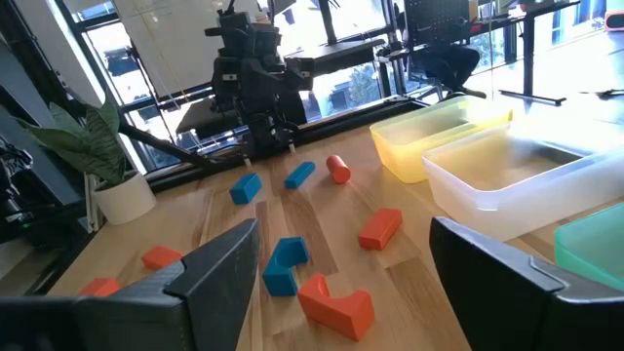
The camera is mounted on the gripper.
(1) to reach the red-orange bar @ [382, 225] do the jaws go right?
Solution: Yes.
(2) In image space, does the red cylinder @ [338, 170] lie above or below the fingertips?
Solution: The red cylinder @ [338, 170] appears above the fingertips in the photo.
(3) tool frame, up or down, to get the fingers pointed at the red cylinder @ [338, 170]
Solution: For pointing at the red cylinder @ [338, 170], the required vertical shift in the gripper frame is down.
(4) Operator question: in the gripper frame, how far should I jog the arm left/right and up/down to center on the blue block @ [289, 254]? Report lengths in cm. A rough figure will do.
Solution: To line the gripper up with the blue block @ [289, 254] in its own frame, it should move 4 cm to the left and 16 cm down.
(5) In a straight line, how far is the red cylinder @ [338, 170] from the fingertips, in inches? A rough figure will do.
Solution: I estimate 16 in.
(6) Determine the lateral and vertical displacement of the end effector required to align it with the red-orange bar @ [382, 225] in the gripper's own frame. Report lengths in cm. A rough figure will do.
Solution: It's 7 cm to the right and 13 cm down.
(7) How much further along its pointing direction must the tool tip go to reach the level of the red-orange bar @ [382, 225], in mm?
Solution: Estimated 230 mm.
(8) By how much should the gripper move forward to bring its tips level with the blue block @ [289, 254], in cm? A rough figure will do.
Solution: Close to 21 cm.
